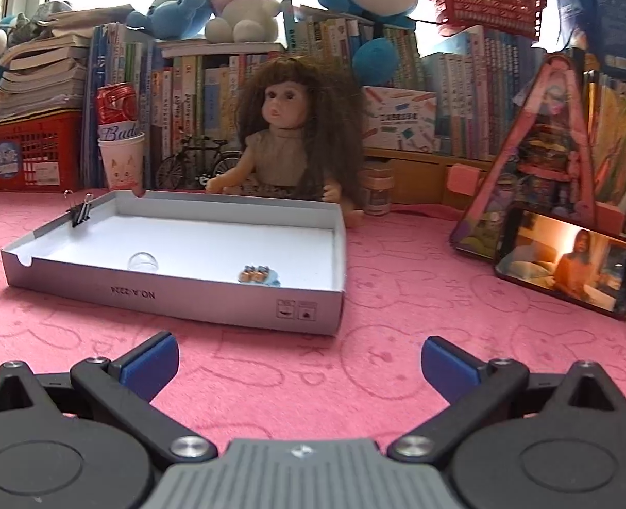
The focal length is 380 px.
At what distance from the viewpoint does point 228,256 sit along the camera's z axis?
0.381 meters

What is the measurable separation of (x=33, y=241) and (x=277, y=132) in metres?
0.342

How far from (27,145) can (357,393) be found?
2.388ft

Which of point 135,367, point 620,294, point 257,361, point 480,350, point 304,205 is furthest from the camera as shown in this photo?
point 304,205

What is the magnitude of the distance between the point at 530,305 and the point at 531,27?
0.525 metres

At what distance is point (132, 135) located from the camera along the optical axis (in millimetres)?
535

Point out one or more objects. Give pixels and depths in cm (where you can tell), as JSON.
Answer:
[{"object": "clear dome", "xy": [143, 261]}, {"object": "black binder clip", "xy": [80, 213], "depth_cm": 38.6}, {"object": "pink toy house", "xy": [551, 157], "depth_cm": 36.2}, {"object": "shallow white box lid", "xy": [174, 300], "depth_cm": 26.2}, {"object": "phone", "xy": [569, 271], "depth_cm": 33.4}]

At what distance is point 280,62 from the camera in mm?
462

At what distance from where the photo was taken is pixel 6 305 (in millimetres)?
248

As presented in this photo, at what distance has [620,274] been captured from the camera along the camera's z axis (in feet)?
0.986

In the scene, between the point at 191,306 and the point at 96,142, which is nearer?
the point at 191,306

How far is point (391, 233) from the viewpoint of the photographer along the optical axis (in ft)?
1.606

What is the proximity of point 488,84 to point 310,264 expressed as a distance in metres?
0.455

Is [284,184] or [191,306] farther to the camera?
[284,184]

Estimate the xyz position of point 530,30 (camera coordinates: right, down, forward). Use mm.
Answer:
(394, -397, 521)

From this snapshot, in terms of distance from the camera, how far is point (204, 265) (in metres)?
0.357

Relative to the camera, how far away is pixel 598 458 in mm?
44

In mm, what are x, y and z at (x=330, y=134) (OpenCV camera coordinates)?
(22, -155, 483)
